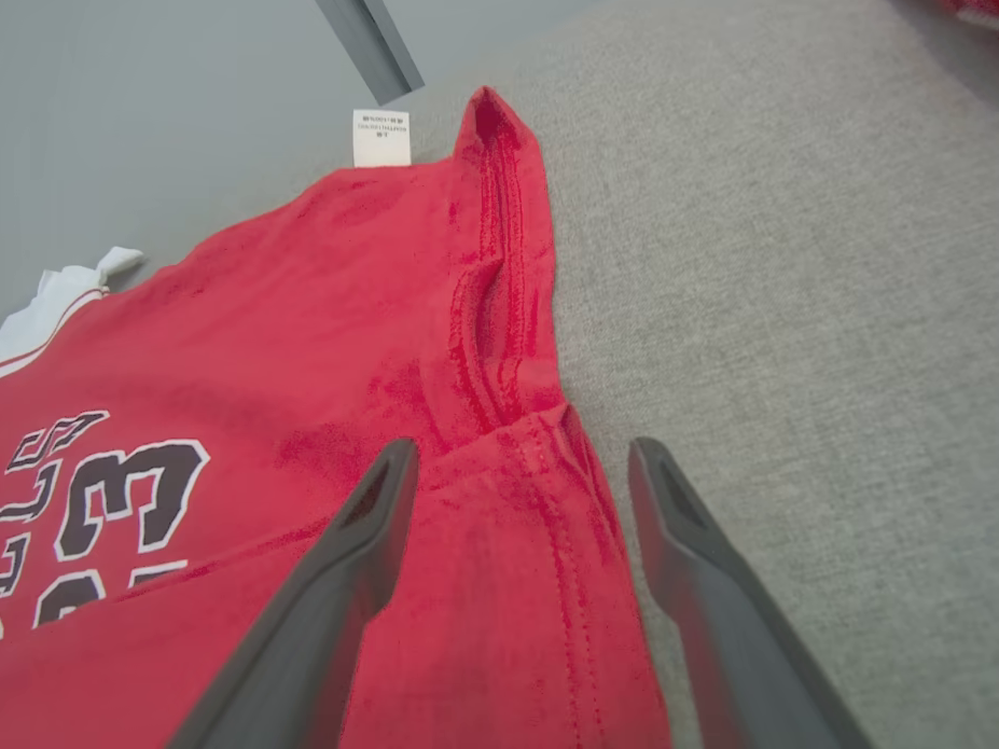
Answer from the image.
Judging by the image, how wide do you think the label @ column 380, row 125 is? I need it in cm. 2.4
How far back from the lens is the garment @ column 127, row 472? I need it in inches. 7.9
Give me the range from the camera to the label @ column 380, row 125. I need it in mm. 237
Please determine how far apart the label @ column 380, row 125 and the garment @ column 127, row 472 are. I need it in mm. 177
